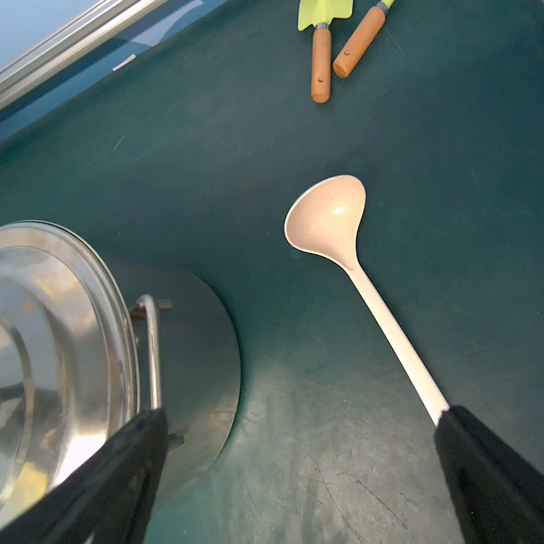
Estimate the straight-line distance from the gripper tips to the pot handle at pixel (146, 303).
roughly 7.0 inches

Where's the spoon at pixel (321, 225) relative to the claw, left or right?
Going by the photo, right.

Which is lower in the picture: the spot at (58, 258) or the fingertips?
The fingertips are lower in the picture.

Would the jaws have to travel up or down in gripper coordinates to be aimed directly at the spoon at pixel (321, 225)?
The gripper should go down.

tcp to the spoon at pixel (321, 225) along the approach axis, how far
9.7 inches ahead.

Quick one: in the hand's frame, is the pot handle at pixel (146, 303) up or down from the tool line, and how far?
The gripper should go 1.6 inches down.

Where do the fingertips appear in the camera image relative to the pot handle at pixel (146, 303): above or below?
In the camera image, the fingertips are below the pot handle at pixel (146, 303).

